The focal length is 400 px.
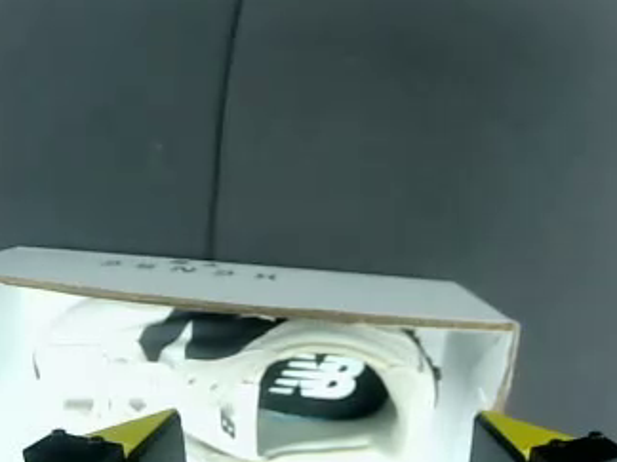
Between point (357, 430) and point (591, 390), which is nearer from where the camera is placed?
point (357, 430)

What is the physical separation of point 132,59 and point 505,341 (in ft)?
1.064

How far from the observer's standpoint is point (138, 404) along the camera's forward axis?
0.677ft

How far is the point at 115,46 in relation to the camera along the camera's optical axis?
27.7 cm

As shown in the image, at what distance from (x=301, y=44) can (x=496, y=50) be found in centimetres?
15.0

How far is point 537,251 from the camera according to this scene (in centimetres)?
28.1

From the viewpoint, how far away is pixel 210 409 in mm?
190

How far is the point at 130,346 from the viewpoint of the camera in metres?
0.227

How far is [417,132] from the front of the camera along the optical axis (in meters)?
0.277

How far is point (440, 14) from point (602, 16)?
0.173m

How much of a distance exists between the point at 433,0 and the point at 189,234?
0.260 m

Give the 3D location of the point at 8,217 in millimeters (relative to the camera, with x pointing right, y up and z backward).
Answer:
(-272, 19, -291)

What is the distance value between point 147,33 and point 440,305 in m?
0.293

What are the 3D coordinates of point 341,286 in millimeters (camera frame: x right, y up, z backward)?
(20, -34, -243)

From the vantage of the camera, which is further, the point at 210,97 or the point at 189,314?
the point at 210,97

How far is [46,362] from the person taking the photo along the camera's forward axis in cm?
23.4

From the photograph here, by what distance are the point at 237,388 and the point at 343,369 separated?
0.085 meters

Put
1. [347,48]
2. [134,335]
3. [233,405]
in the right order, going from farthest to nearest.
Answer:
[347,48], [134,335], [233,405]

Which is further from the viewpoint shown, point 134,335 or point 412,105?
point 412,105

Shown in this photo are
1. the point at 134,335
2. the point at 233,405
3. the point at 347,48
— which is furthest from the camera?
the point at 347,48

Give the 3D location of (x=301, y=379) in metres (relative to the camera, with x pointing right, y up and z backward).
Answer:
(-0.005, -0.096, -0.248)

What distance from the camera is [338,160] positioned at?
0.921 ft

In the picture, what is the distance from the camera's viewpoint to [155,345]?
22.4cm
